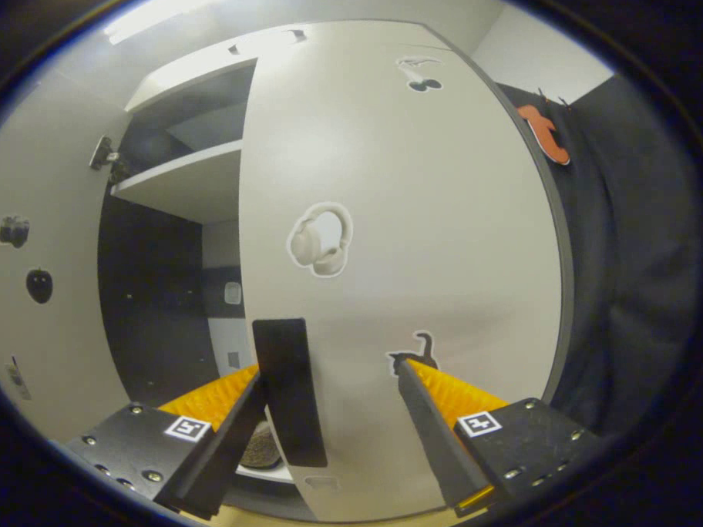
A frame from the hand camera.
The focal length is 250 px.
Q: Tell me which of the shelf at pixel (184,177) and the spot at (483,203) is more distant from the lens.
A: the shelf at pixel (184,177)
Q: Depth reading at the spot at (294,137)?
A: 16 centimetres
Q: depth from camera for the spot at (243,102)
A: 28 centimetres
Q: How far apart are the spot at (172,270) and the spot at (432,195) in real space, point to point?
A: 43 centimetres
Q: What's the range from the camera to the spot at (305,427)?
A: 12 centimetres
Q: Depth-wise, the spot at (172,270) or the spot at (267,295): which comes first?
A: the spot at (267,295)
